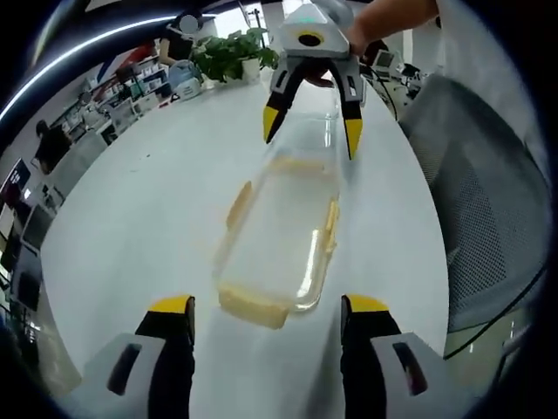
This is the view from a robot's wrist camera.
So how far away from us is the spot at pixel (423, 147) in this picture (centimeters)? approximately 28.6 centimetres
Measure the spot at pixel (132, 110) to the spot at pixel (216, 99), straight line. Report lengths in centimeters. approximately 245.0 centimetres
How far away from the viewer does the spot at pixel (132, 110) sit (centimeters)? approximately 176.4 centimetres
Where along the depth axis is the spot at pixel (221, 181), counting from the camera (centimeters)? approximately 26.4 centimetres
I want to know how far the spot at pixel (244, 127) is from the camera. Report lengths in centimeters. approximately 36.7 centimetres
